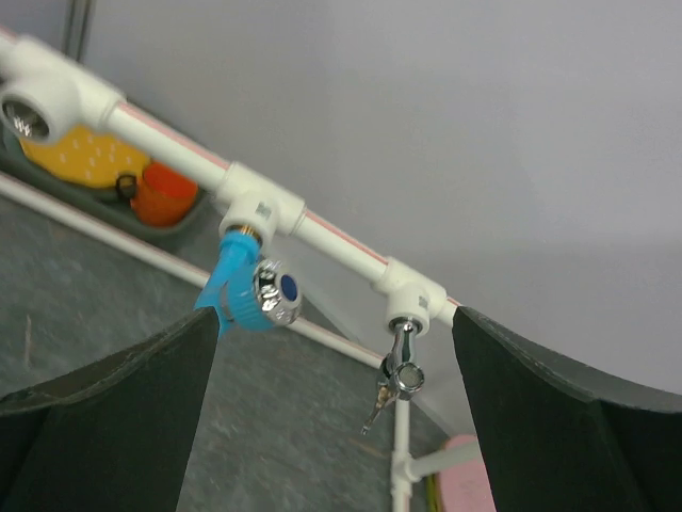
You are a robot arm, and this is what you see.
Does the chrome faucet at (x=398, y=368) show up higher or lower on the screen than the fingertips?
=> The chrome faucet at (x=398, y=368) is lower in the image.
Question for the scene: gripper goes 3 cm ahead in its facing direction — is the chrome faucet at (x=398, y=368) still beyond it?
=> yes
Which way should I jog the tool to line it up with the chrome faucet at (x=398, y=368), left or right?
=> I'd say right.
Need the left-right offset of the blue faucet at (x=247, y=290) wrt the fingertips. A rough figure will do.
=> I'd say 5 cm to the left.
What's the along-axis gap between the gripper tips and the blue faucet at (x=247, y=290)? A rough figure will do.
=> 5 cm from the fingertips.
